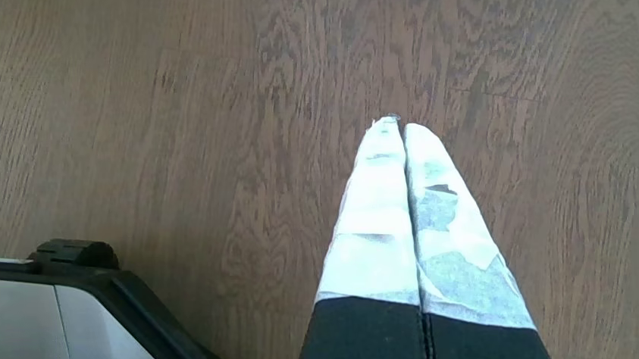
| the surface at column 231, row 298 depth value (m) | 0.668 |
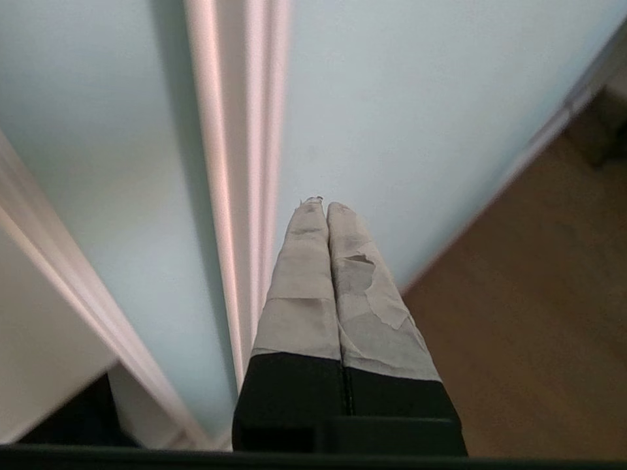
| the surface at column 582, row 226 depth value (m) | 1.278 |
